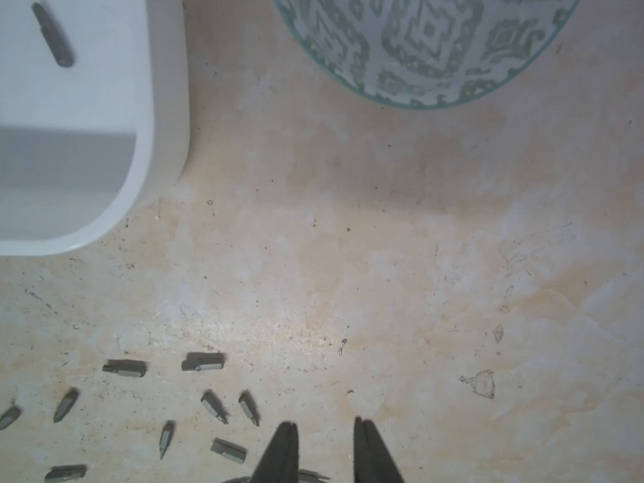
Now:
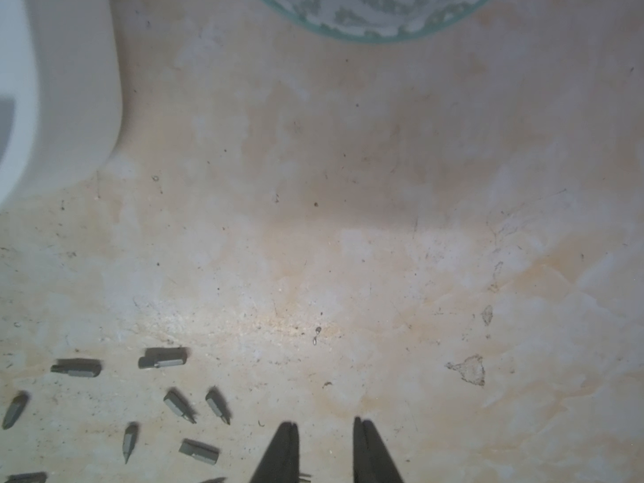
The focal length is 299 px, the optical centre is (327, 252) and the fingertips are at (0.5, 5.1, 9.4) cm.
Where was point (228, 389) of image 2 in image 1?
[259, 393]
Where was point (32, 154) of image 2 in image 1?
[143, 184]
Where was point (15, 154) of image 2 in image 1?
[131, 184]
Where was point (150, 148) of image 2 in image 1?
[207, 176]
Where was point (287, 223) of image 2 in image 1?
[322, 245]
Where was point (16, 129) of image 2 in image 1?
[133, 164]
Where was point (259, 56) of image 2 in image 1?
[307, 102]
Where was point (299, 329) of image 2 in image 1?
[327, 340]
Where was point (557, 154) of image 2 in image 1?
[564, 192]
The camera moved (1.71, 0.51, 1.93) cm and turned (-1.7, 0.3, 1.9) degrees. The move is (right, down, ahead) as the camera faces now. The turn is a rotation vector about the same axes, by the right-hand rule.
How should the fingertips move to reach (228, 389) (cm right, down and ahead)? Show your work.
Match in image 1: (259, 393)
Lens distortion: small
Corrected for the turn = (259, 393) rotated by (1.7, -0.3, -1.9) degrees = (263, 385)
Disparity in x = 263 − 228 = 35 px
Pixels from centre = 263 − 327 = -64 px
Depth = (focal length × move right − pixels from centre × move ahead) / disparity = (299 × 1.71 − (-64) × 1.93) / 35 = (511.29 − (-123.52)) / 35 = 634.81 / 35 = 18.1 cm
Right of the camera ≈ -6.0 cm
Down from the camera ≈ 7.7 cm
From the fingertips = (right, down, depth) − fingertips = (-6.0, 7.7, 18.1) − (0.5, 5.1, 9.4) = (-6.5, 2.6, 8.7) cm
Would closing now pinch that exact spot? no
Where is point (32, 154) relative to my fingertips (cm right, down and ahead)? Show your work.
Match in image 1: (143, 184)
Lens distortion: small
Corrected for the turn = (143, 184) rotated by (1.7, -0.3, -1.9) degrees = (137, 181)
Disparity in x = 137 − 32 = 105 px
Pixels from centre = 137 − 327 = -190 px
Depth = (focal length × move right − pixels from centre × move ahead) / disparity = (299 × 1.71 − (-190) × 1.93) / 105 = (511.29 − (-366.7)) / 105 = 877.99 / 105 = 8.4 cm
Right of the camera ≈ -8.3 cm
Down from the camera ≈ -2.6 cm
From the fingertips = (right, down, depth) − fingertips = (-8.3, -2.6, 8.4) − (0.5, 5.1, 9.4) = (-8.8, -7.7, -1.0) cm
Would closing now pinch that exact spot? no
